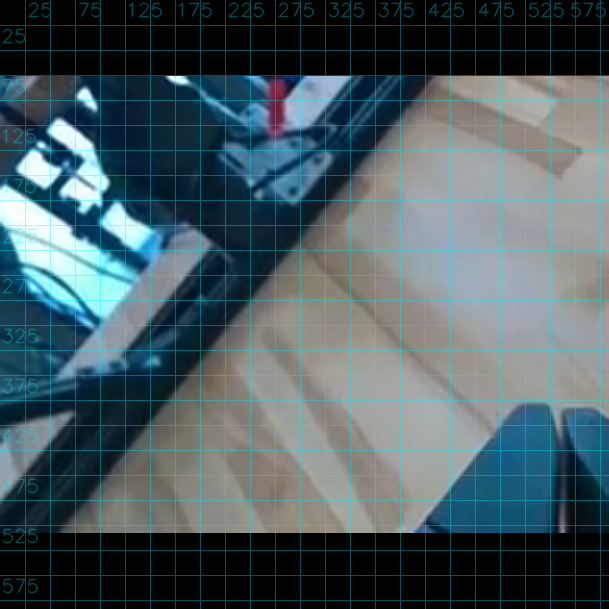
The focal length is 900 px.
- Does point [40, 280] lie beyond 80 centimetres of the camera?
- Yep
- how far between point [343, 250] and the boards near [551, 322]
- About 22.4 centimetres
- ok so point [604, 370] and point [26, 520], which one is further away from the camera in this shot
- Point [26, 520]
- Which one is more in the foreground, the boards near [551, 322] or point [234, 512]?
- The boards near [551, 322]
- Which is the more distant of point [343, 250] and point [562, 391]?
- Point [343, 250]
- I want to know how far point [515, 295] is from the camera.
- About 52.2 centimetres
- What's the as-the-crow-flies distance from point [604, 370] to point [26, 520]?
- About 50.8 centimetres
